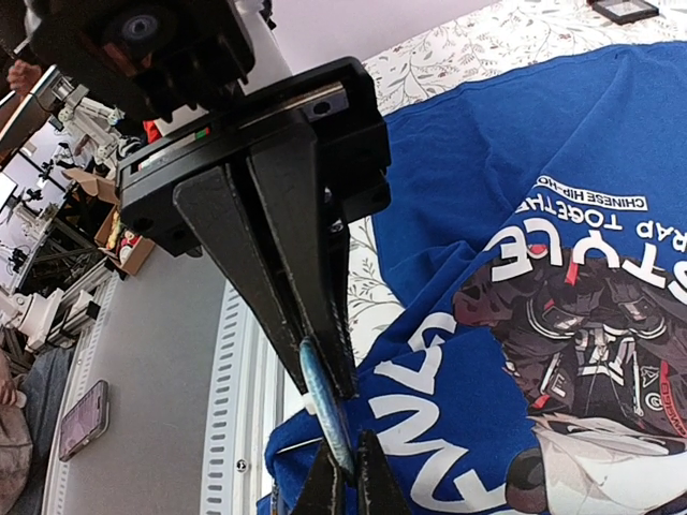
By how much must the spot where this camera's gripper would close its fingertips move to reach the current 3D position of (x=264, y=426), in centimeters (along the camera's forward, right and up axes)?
(16.2, -6.3, -7.9)

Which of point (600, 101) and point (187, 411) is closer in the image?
point (600, 101)

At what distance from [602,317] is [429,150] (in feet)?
0.738

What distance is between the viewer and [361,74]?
0.373 feet

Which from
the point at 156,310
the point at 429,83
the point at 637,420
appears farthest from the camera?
the point at 156,310

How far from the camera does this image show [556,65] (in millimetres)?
304

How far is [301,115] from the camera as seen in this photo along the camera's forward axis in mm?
108

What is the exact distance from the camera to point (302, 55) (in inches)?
23.41

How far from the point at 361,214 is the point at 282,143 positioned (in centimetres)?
6.3

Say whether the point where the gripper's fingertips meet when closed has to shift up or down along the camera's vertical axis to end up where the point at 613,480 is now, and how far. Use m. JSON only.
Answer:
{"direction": "down", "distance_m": 0.019}

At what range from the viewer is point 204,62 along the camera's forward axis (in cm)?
7.0

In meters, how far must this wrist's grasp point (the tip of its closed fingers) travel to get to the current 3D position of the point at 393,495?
0.033

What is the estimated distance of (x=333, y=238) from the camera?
0.140m

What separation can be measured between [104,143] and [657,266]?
1386 mm

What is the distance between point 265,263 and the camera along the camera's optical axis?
0.099 metres

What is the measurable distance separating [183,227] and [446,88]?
0.357 meters

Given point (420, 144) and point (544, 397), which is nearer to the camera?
point (544, 397)

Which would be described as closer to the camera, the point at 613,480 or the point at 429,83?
the point at 613,480

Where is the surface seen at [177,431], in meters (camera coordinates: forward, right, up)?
(0.297, -0.160, -0.168)

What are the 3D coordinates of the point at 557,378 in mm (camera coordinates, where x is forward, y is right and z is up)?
(146, 100, -58)

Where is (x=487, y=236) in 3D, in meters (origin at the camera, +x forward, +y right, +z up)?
(0.244, 0.100, 0.013)

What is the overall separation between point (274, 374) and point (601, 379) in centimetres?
23.1

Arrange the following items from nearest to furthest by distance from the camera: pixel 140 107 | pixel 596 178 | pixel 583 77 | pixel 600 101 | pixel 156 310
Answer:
1. pixel 140 107
2. pixel 596 178
3. pixel 600 101
4. pixel 583 77
5. pixel 156 310

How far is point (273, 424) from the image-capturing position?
25.2 centimetres

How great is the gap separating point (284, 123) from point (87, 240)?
350.3 cm

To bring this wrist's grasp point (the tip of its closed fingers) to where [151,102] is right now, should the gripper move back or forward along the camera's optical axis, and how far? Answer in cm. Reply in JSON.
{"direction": "back", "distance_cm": 2.0}

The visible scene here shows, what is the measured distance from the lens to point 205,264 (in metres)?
0.434
